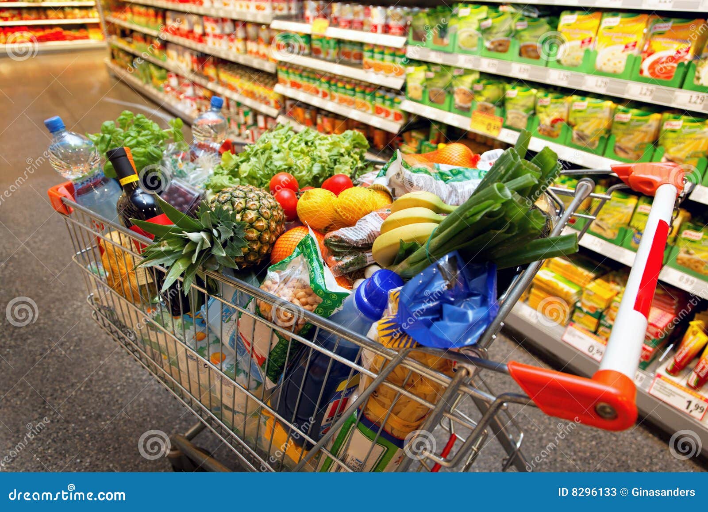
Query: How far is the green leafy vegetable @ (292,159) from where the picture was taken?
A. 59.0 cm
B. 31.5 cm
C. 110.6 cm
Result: C. 110.6 cm
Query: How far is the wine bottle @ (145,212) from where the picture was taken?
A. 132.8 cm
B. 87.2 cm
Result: B. 87.2 cm
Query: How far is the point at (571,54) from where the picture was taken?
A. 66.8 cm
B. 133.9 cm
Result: B. 133.9 cm
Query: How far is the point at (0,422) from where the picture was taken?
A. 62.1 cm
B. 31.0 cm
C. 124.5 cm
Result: C. 124.5 cm
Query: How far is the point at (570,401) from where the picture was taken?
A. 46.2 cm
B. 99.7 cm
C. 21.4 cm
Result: A. 46.2 cm
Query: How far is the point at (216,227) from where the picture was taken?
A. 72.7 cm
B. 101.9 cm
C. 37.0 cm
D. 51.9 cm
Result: A. 72.7 cm
